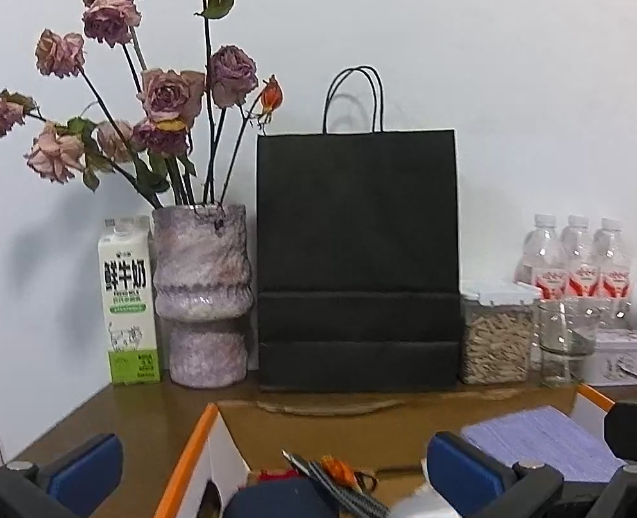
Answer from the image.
pixel (419, 261)-pixel (271, 509) closer to camera:
pixel (271, 509)
estimated depth of pixel (221, 184) (m):
0.693
depth of pixel (361, 408) (m):
0.374
larger camera distance pixel (439, 12) or pixel (444, 210):
pixel (439, 12)
pixel (207, 176) depth from viewpoint (m):
0.582
